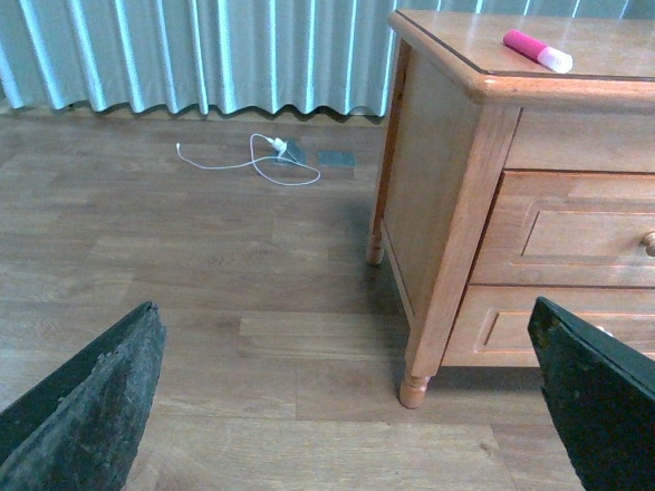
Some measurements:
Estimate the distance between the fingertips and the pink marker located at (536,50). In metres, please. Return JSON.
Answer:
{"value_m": 0.434}
